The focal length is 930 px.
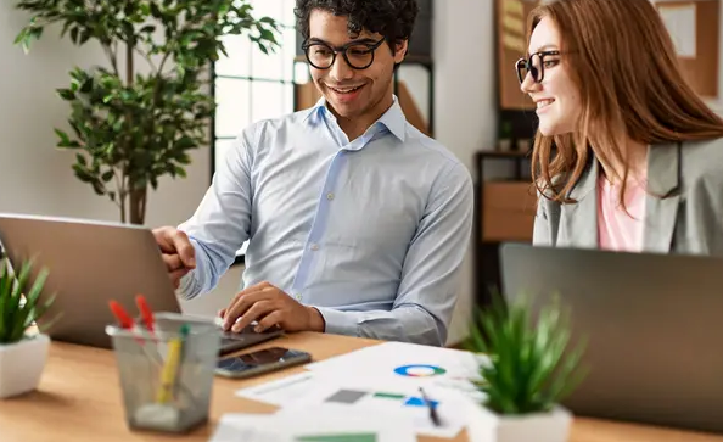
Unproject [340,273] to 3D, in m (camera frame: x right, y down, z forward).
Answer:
(-0.05, 0.11, 2.02)

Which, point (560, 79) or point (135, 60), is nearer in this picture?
point (560, 79)

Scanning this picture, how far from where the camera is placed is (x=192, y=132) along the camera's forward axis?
3.42 m

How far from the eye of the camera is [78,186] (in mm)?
3464

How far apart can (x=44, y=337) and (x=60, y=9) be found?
2.14m

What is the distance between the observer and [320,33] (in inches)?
81.1

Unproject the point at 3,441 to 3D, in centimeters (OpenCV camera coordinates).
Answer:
(-41, 25, 108)

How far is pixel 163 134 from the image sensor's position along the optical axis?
316 cm

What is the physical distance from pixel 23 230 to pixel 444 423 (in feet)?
2.53

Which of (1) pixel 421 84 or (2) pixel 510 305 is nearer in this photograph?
(2) pixel 510 305

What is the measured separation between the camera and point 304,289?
203 centimetres

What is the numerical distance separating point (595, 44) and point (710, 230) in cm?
36

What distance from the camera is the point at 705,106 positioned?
5.13ft

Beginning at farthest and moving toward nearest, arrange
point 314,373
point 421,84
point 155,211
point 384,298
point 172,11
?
point 421,84 → point 155,211 → point 172,11 → point 384,298 → point 314,373

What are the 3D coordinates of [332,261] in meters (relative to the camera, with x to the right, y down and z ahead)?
(-0.06, 0.09, 2.03)

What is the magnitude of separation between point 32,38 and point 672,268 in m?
2.57

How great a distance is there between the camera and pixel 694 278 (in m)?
0.99

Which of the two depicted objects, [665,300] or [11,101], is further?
[11,101]

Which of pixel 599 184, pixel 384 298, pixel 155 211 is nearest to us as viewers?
pixel 599 184

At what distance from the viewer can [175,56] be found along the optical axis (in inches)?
127

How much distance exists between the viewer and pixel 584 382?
1.11m

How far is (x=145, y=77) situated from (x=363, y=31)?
1.61m

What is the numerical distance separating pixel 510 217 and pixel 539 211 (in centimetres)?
344
